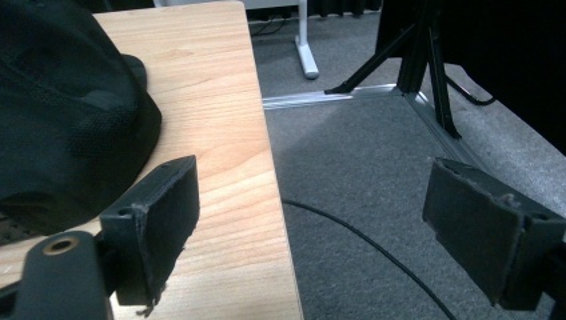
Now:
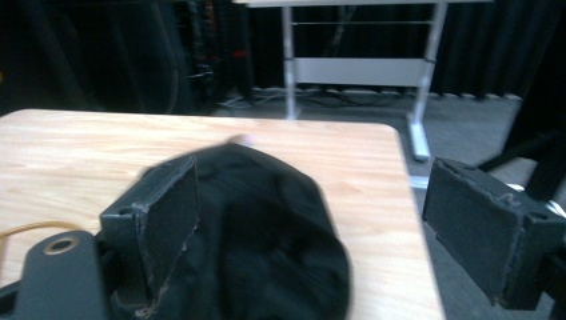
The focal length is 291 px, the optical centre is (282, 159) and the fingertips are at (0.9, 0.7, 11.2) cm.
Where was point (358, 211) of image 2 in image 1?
[188, 68]
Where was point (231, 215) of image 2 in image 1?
out of view
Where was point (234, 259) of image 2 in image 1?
out of view
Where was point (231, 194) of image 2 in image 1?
out of view
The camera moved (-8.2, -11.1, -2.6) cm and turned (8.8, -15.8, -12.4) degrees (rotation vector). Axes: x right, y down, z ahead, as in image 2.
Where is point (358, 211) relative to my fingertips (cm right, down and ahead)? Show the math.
In image 1: (188, 68)
Lens distortion: small
With the camera's turn undone = (188, 68) rotated by (-8.8, 15.8, 12.4) degrees = (288, 109)
Parallax in y = 109 - 211 = -102 px
Pixels from centre = 109 - 159 = -50 px
Depth = (focal length * move down - pixels from centre * move ahead) / parallax = (291 * (-11.1) - (-50) * (-2.6)) / (-102) = (-3230.1 - 130) / (-102) = -3360.1 / (-102) = 32.9 cm
Right of the camera = (x - centre x) * depth / focal length = (358 - 282) * 32.9 / 291 = 8.6 cm
Down from the camera = (y - centre y) * depth / focal length = (211 - 159) * 32.9 / 291 = 5.9 cm
From the fingertips = (right, down, depth) - fingertips = (8.6, 5.9, 32.9) - (0.9, 0.7, 11.2) = (7.7, 5.2, 21.7) cm
Between the fingers? no
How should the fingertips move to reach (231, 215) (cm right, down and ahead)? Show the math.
In image 1: out of view, so can't triangulate
Depth by eye ~ 18.4 cm
Right of the camera = (x - centre x) * depth / focal length = (231 - 282) * 18.4 / 291 = -3.2 cm
Down from the camera = (y - centre y) * depth / focal length = (215 - 159) * 18.4 / 291 = 3.5 cm
From the fingertips = (right, down, depth) - fingertips = (-3.2, 3.5, 18.4) - (0.9, 0.7, 11.2) = (-4.1, 2.8, 7.2) cm
Between the fingers? no
